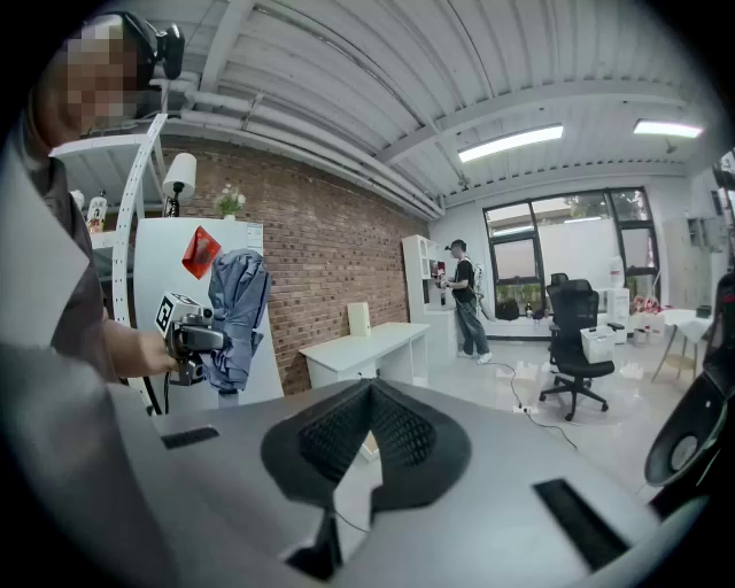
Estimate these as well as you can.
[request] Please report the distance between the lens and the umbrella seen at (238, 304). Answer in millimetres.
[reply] 225 mm
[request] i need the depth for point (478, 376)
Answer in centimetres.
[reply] 183.5 cm
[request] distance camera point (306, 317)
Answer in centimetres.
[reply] 146.2 cm
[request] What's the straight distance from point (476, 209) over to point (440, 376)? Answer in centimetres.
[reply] 314.6 cm
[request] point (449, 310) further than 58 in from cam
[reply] yes
